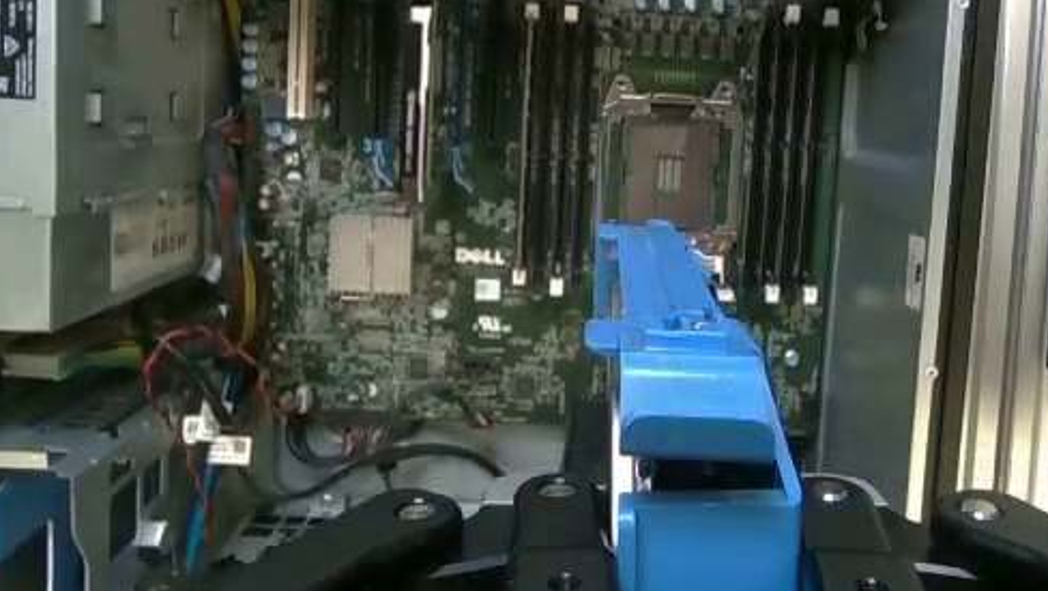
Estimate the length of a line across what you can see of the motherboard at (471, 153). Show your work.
Physical size ≈ 31.3 cm
Edges: (260, 153), (834, 153)
Apparent size = 834 - 260 = 574 px
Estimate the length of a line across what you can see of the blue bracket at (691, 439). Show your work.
Physical size ≈ 2.1 cm
Edges: (620, 450), (780, 427)
Apparent size = √((780 - 620)² + (450 - 427)²) = 162 px
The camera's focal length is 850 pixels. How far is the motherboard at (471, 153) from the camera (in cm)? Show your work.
Depth = focal length · physical size / apparent size = 850 · 31.3 / 574 = 46.4 cm
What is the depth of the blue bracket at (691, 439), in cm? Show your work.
Depth = focal length · physical size / apparent size = 850 · 2.1 / 162 = 11.0 cm
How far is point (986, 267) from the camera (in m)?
0.503
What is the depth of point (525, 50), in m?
0.456
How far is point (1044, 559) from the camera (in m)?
0.101
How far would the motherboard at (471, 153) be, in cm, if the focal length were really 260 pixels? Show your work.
Depth = focal length · physical size / apparent size = 260 · 31.3 / 574 = 14.2 cm
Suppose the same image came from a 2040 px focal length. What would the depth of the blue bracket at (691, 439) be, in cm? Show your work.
Depth = focal length · physical size / apparent size = 2040 · 2.1 / 162 = 26.4 cm
